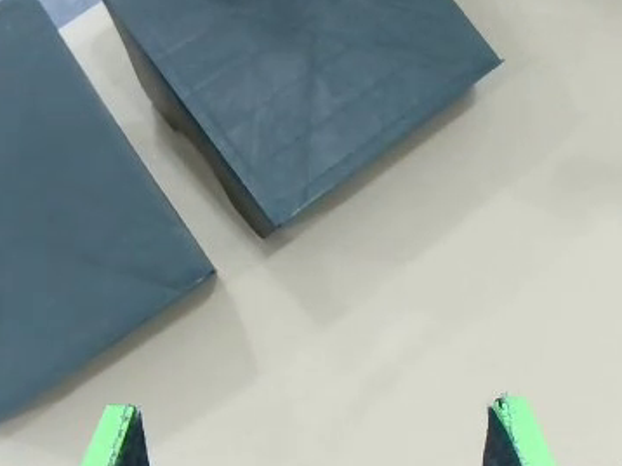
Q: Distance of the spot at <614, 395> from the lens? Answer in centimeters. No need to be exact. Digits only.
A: 43
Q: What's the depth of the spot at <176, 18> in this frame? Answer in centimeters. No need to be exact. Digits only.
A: 41
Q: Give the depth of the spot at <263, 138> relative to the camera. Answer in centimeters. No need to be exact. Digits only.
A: 42
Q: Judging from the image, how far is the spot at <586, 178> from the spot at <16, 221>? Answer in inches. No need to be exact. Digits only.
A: 17
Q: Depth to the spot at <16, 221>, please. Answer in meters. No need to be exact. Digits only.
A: 0.39
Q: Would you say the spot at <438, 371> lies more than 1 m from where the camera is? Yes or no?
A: No.
